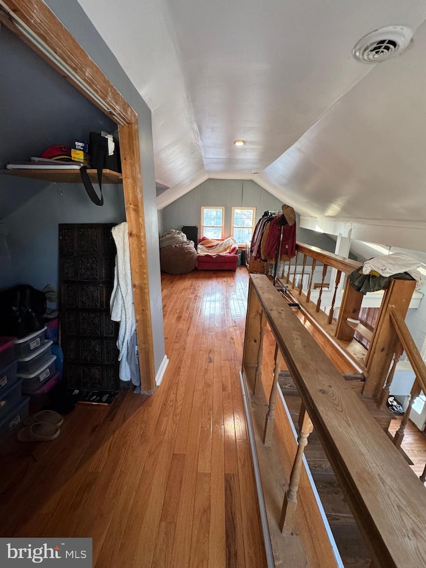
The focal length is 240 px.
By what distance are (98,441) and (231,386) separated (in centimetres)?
101

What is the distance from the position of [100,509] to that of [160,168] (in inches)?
133

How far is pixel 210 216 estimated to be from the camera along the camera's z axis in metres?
7.53

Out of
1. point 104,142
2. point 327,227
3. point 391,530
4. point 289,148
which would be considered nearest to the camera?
point 391,530

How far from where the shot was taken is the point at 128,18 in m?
1.04

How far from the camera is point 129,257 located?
1.66 meters

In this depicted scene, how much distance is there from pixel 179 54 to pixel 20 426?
249 centimetres

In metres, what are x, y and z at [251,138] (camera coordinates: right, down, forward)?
(0.47, -1.79, 2.98)

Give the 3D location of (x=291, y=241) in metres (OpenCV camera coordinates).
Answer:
(1.14, -0.62, 3.52)

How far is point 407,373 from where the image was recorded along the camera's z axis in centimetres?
354

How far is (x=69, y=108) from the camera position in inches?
53.9

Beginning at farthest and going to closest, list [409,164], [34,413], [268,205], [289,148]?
[268,205], [289,148], [409,164], [34,413]

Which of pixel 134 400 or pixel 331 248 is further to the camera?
pixel 331 248

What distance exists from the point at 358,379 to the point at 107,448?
5.97ft

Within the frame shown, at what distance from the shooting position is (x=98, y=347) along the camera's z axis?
1.88m

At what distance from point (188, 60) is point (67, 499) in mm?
2490

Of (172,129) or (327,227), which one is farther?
(327,227)

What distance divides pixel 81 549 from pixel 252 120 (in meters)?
3.20

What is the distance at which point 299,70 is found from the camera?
153cm

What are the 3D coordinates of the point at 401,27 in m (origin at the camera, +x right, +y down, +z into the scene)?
(0.91, -1.24, 1.17)

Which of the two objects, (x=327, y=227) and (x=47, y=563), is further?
(x=327, y=227)

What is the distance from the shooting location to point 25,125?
1.32 m

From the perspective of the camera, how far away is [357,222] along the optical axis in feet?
13.6
